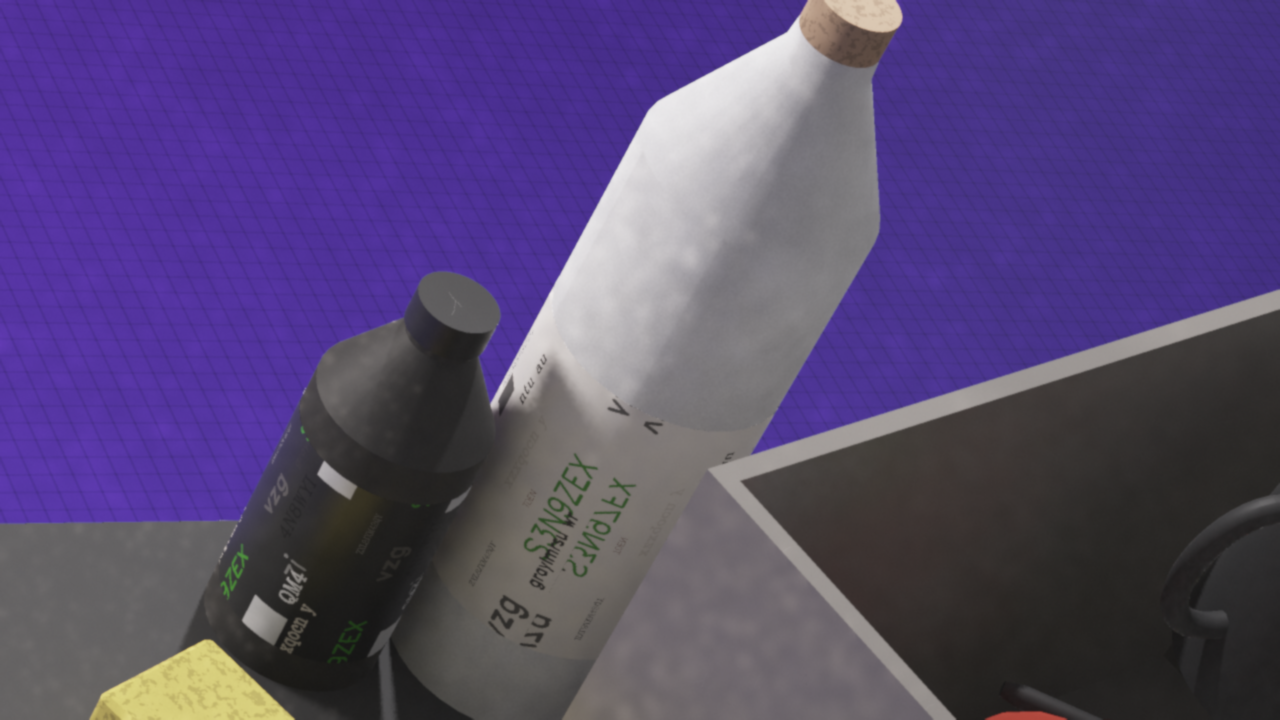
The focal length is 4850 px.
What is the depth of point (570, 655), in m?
1.713
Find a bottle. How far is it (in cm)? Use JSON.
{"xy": [359, 492], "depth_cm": 164.9}
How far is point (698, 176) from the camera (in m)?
1.599
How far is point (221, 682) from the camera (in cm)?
163.2
